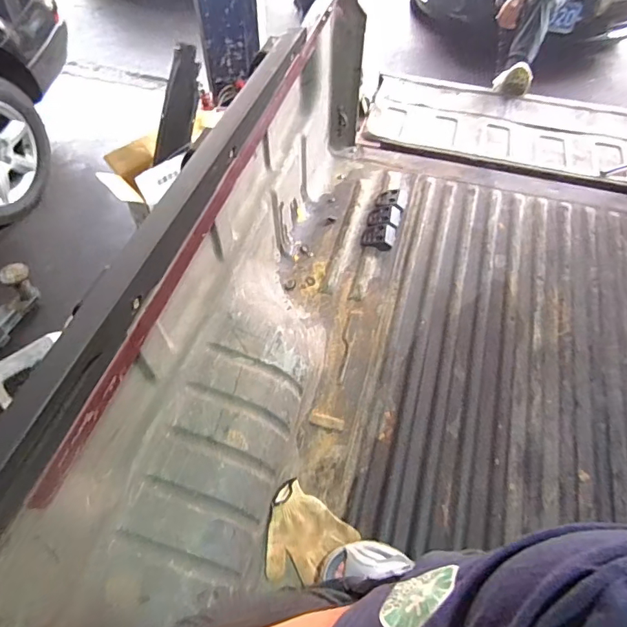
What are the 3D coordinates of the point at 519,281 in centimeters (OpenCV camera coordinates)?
(59.0, -9.2, 130.2)

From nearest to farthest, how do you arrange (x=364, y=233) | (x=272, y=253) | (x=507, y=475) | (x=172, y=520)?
1. (x=172, y=520)
2. (x=507, y=475)
3. (x=272, y=253)
4. (x=364, y=233)

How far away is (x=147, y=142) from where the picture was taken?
236.5cm

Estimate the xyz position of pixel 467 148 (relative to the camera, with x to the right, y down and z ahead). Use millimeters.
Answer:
(563, -601, 1660)

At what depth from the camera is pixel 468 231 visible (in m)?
1.418

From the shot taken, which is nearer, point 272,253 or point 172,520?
point 172,520

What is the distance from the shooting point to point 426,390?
110.7 cm

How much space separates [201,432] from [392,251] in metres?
0.780

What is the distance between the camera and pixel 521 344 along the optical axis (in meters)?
1.194

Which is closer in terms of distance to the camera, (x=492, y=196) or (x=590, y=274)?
(x=590, y=274)

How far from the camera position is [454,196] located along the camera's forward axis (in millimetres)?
1493

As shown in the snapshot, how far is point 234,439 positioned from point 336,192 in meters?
0.947

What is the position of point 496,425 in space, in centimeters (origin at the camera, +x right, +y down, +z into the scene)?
(43.0, 26.2, 106.7)

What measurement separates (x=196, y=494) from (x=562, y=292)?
3.606ft

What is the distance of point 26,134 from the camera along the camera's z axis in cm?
238.9

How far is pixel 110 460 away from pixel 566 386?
1.029 meters

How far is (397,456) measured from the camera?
102.5 centimetres

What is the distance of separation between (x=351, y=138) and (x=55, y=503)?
141.5 cm

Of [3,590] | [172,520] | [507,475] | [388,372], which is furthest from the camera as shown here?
[388,372]

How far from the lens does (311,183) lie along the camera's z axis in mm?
1488

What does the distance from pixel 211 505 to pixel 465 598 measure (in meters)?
0.630

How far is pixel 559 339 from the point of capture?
1.202 meters

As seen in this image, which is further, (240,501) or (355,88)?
(355,88)
